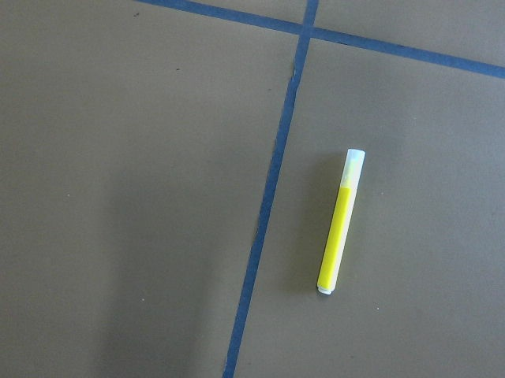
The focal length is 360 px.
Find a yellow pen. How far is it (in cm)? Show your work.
Position in the image: (327, 281)
Edge pixels: (324, 293), (356, 150)
Size in pixels = sqrt((356 - 324)^2 + (293 - 150)^2) = 147 px
Physical size ≈ 13.2 cm
Depth = focal length * physical size / size in pixels = 360 * 13.2 / 147 = 32.3 cm
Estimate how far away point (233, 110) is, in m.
0.342
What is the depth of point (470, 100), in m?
0.335
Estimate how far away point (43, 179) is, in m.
0.346
